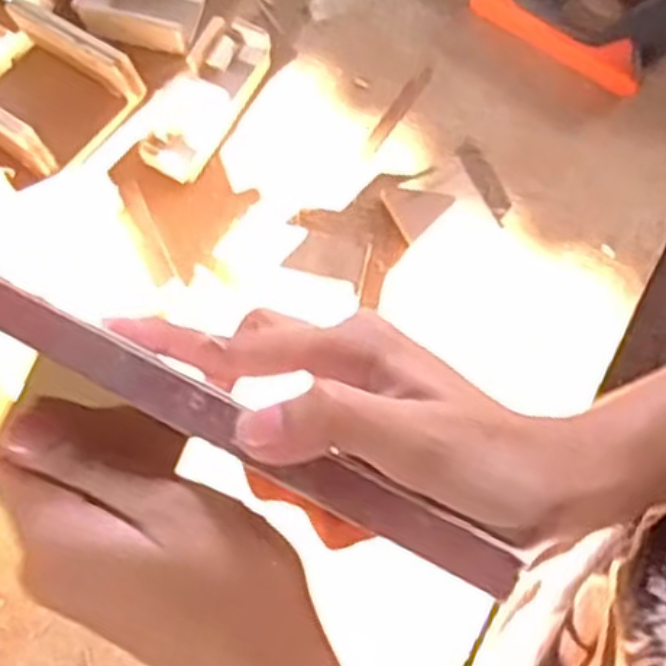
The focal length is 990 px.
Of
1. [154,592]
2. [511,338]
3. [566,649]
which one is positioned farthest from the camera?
[511,338]

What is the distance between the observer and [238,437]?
0.917 ft

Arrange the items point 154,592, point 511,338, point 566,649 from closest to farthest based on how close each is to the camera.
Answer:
point 154,592, point 566,649, point 511,338

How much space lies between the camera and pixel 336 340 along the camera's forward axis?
30.9cm

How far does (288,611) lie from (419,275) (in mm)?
337

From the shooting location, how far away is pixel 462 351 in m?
0.595

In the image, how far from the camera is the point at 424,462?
27.9 cm

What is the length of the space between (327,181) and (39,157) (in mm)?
175

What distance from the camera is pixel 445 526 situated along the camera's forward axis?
0.286 m

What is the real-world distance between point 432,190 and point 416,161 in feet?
0.084

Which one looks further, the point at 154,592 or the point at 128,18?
the point at 128,18

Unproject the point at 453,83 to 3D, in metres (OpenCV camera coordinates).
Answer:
(0.077, -0.159, 0.625)

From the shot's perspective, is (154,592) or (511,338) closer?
(154,592)

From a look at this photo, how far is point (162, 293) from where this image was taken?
0.573 m

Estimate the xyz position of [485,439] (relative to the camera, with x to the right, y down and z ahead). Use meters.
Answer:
(0.044, 0.030, 0.293)

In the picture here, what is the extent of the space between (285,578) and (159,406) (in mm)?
60

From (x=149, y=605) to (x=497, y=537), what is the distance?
0.325 feet

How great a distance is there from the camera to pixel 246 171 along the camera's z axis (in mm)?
613

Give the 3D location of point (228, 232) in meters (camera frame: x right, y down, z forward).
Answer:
(-0.064, -0.062, 0.603)

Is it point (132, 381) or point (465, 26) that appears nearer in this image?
point (132, 381)

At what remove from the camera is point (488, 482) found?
0.947ft

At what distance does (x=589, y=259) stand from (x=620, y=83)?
0.113 m

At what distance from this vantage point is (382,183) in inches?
24.06
